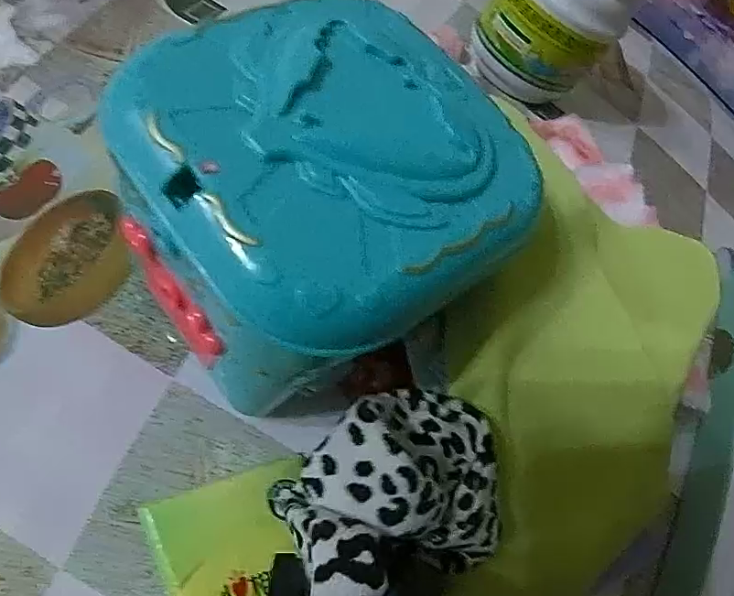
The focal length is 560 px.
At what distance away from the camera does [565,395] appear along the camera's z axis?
0.14m

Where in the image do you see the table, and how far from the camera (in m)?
[0,458], 0.132 m

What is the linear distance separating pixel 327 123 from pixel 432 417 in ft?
0.22

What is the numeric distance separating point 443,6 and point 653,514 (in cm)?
26.6

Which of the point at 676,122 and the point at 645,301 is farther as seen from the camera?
the point at 676,122

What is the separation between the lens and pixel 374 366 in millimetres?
161

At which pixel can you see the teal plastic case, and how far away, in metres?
(320, 183), 0.097 metres

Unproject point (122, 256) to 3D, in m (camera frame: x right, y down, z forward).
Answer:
(-0.077, -0.016, 0.168)

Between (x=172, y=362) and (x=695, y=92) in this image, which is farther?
(x=695, y=92)

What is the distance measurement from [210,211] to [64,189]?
0.11 meters

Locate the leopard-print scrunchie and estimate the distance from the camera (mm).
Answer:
(392, 493), 103 mm

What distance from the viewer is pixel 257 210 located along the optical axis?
9.2 cm

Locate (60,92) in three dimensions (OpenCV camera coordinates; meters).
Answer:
(-0.112, -0.084, 0.182)

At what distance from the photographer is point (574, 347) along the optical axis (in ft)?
0.48

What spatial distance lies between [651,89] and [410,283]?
328 millimetres

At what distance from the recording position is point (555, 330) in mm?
147

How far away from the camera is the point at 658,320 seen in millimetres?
149

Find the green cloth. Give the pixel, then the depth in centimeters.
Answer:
(575, 384), 14.2 centimeters

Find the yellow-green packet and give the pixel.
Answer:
(209, 558)

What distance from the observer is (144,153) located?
0.305ft

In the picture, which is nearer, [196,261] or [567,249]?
[196,261]

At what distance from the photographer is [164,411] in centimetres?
15.4
